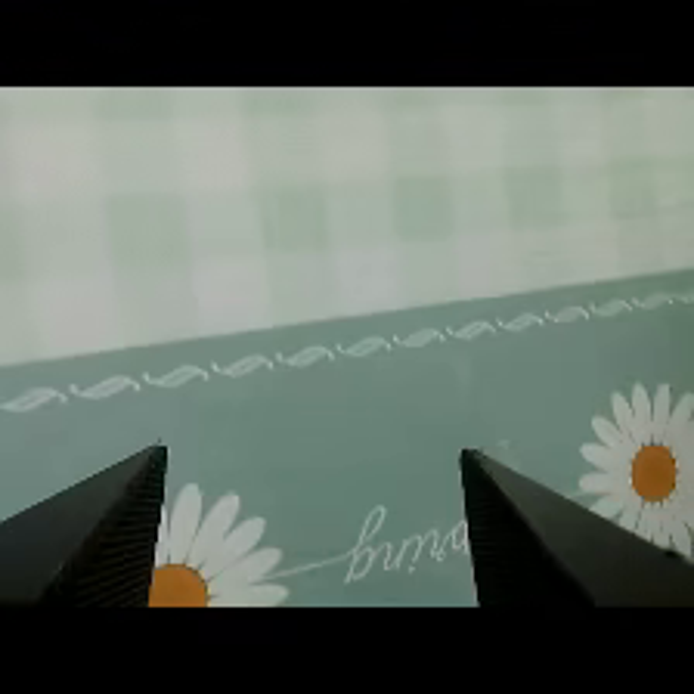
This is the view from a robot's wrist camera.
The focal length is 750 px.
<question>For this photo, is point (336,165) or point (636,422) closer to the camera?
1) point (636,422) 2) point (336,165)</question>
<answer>2</answer>
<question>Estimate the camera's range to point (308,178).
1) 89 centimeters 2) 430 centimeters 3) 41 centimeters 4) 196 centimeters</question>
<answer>3</answer>
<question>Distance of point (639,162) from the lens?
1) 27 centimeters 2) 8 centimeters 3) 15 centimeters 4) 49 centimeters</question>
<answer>4</answer>
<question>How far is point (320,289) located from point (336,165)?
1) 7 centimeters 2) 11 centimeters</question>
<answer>1</answer>
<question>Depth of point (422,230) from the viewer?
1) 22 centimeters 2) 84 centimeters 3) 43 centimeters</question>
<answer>3</answer>
